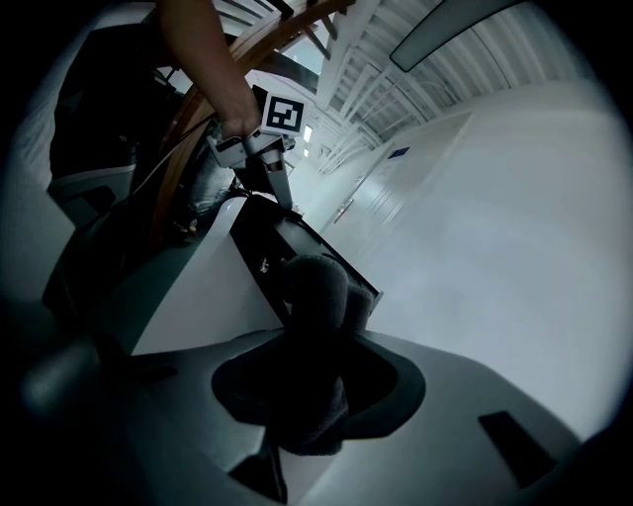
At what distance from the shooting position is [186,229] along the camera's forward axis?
101.6 centimetres

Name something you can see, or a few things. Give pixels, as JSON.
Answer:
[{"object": "bunched dark grey cloth", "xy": [317, 295]}]

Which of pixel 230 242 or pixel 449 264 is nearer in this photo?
pixel 230 242

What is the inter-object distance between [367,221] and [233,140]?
100.0cm

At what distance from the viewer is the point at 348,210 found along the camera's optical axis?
1548 mm

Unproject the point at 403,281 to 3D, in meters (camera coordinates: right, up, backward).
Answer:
(0.329, -0.108, -0.532)

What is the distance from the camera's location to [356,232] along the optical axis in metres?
1.09

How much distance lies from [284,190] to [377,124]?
8.987 feet

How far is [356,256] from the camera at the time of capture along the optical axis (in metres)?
0.92

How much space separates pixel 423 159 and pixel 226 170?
165.0 centimetres

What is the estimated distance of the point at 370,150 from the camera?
238.7 centimetres

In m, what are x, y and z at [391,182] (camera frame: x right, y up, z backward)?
(0.580, 0.572, -1.060)

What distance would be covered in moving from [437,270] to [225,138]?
65.9cm

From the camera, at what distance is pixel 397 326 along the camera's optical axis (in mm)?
440

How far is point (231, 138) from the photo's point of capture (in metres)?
0.18

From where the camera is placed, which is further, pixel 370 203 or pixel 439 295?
pixel 370 203

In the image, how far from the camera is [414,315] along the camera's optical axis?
415mm

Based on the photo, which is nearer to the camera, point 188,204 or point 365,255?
point 365,255
